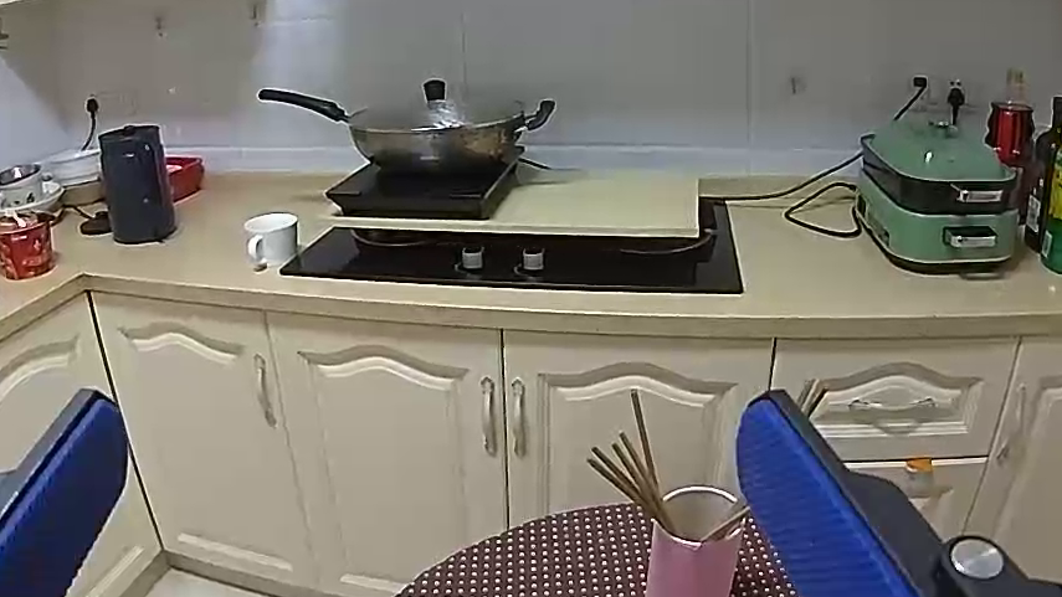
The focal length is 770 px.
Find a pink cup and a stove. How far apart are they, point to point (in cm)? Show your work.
Pink cup: pixel (691, 576), depth ≈ 56.2 cm
Stove: pixel (449, 256), depth ≈ 129.4 cm
Difference in the image plane ≈ 28.2 cm
Depth difference = 129.4 - 56.2 = 73.2 cm
Straight-line distance = sqrt(difference in the image plane^2 + depth difference^2) = sqrt(28.2^2 + 73.2^2) = 78.4 cm
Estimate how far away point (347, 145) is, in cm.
176.2
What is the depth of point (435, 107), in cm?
137.5
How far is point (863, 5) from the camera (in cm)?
131.4
